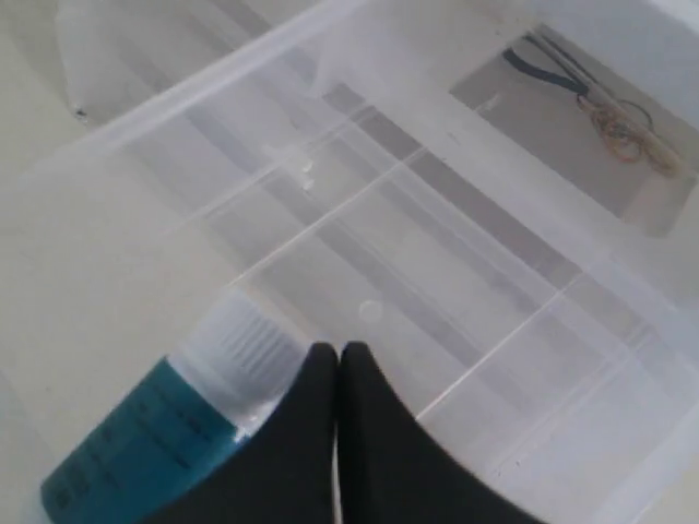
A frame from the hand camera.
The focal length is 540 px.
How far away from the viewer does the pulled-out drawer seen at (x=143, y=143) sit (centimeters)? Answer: 35.7 centimeters, roughly.
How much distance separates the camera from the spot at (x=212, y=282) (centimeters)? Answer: I'd say 31.7 centimeters.
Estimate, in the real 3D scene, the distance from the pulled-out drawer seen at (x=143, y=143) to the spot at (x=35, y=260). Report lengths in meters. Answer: 0.102 meters
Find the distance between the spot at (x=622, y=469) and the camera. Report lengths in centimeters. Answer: 31.1 centimeters, roughly.
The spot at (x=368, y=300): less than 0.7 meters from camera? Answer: yep
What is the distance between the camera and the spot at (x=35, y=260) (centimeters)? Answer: Close to 30.0 centimeters.
